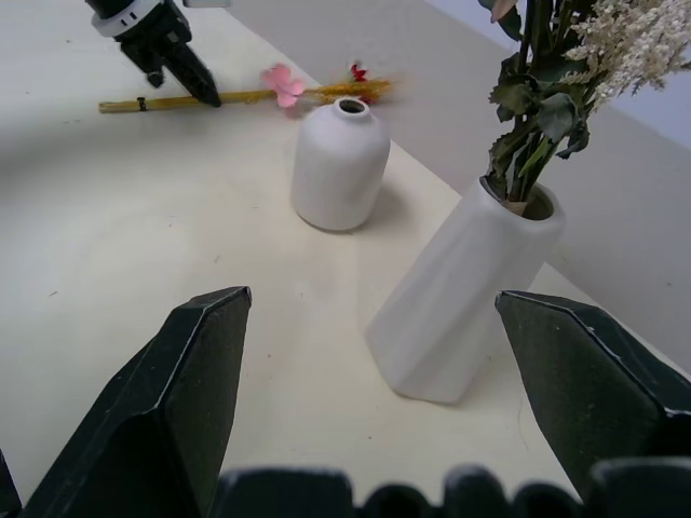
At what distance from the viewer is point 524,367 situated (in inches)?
3.68

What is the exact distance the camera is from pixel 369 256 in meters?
0.360

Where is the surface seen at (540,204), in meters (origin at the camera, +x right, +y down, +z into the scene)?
(0.098, -0.026, 0.207)

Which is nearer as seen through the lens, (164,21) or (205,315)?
(205,315)

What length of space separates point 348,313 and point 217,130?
242mm

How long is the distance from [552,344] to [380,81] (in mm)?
532

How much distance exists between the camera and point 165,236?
12.95 inches

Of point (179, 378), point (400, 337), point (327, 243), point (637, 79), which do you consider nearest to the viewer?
point (179, 378)

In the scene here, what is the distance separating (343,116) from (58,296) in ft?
0.755

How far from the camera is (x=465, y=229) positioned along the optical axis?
0.214 meters

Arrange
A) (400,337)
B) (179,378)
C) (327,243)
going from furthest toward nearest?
1. (327,243)
2. (400,337)
3. (179,378)

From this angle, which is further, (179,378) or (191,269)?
(191,269)

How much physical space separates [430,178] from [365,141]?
5.93 inches

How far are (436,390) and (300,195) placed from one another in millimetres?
185

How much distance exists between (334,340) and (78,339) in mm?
163

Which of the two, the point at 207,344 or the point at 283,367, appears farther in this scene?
the point at 283,367

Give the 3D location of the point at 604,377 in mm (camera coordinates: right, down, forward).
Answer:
(42, 19, 67)

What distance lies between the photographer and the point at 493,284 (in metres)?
0.216

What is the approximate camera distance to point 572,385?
0.075 meters

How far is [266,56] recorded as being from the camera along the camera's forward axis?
54.2cm

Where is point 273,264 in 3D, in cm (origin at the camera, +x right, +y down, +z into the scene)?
(-5.2, 0.5, 33.3)

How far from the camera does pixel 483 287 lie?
0.717ft

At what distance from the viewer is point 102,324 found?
10.70 inches
